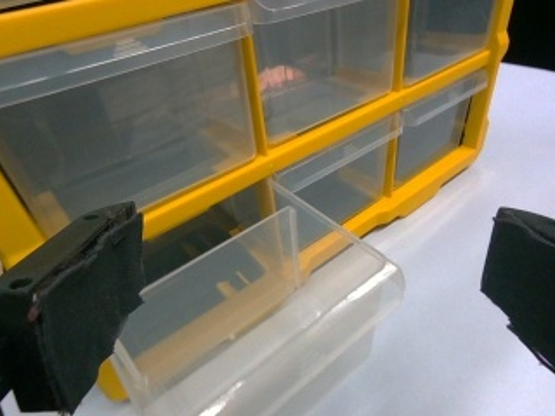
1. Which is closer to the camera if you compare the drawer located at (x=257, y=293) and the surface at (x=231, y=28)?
the surface at (x=231, y=28)
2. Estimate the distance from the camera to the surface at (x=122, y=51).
0.143 m
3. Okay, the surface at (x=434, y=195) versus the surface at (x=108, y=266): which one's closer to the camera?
the surface at (x=108, y=266)
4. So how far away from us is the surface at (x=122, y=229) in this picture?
0.085 m
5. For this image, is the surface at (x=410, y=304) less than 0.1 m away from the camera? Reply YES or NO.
NO
